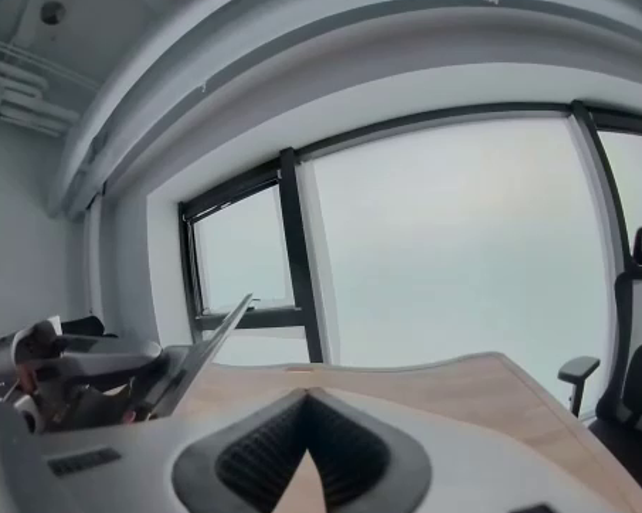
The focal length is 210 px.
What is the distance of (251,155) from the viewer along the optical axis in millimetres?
1118

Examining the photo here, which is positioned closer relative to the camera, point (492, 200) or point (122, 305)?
point (492, 200)

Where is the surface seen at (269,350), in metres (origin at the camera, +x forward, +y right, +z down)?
(1.177, -0.303, 0.564)

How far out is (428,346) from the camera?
918 mm

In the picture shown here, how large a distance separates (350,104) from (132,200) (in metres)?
1.619

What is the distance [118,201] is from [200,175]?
102.2 centimetres

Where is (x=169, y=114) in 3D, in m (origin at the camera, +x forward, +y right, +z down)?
(0.894, -0.788, -0.795)

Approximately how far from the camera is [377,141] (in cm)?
107.1

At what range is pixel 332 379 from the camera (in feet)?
2.002

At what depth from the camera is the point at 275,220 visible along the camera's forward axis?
123.8 centimetres

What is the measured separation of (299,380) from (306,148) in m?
1.136

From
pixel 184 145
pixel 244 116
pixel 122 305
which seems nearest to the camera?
pixel 244 116

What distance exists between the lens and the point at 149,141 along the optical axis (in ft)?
3.337

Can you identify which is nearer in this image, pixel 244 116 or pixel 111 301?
pixel 244 116

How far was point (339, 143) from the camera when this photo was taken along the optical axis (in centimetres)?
108.8

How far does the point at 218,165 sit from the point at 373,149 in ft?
2.809

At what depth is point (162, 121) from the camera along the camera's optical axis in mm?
918

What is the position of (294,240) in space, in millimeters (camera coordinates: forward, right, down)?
(1086, -136, -85)

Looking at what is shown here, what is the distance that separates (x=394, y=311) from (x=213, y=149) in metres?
1.222

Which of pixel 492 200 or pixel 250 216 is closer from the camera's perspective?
pixel 492 200

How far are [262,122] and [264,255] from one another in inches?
28.18

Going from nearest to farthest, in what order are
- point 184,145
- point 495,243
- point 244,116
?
1. point 495,243
2. point 244,116
3. point 184,145

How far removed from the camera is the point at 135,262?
1.189m
